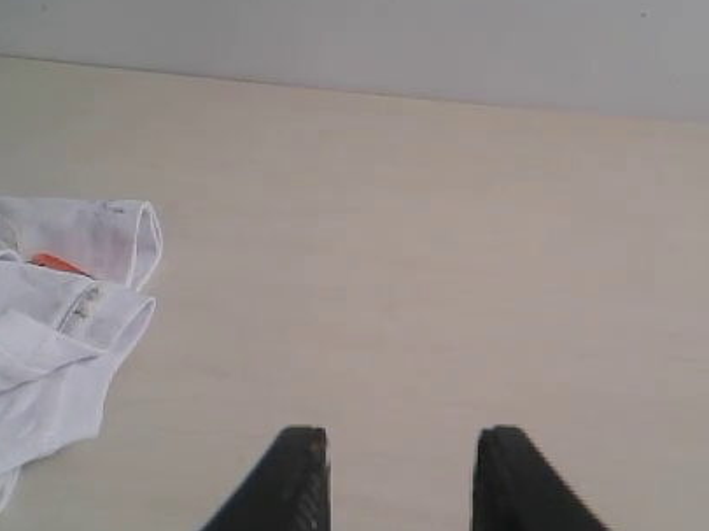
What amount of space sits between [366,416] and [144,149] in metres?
0.294

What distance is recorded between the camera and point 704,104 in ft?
2.094

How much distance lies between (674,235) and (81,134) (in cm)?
40.2

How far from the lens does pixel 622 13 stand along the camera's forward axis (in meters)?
0.610

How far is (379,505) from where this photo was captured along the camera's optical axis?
34.2 centimetres

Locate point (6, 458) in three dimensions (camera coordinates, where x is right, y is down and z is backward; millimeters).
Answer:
(-131, 72, -337)

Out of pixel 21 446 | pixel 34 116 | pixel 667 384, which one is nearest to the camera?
pixel 21 446

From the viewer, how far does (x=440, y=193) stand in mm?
554

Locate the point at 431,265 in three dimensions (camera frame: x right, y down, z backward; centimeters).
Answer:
(4.4, 0.0, -48.6)

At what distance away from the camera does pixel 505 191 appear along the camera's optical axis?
558 millimetres

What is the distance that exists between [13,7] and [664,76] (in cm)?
51.1

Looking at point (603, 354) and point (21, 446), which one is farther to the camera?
point (603, 354)

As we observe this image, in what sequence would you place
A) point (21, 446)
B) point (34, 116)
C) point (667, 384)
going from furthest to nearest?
1. point (34, 116)
2. point (667, 384)
3. point (21, 446)

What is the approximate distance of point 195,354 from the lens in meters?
0.418

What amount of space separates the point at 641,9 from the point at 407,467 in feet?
1.333

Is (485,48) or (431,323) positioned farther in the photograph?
(485,48)

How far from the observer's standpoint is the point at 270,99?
2.200 feet

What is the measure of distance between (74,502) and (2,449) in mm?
34

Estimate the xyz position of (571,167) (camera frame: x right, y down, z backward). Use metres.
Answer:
(0.150, -0.068, -0.588)

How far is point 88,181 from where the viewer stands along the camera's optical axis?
554 millimetres

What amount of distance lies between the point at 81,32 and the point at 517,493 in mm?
688

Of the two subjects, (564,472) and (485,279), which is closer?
(564,472)

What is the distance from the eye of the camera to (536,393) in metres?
0.400
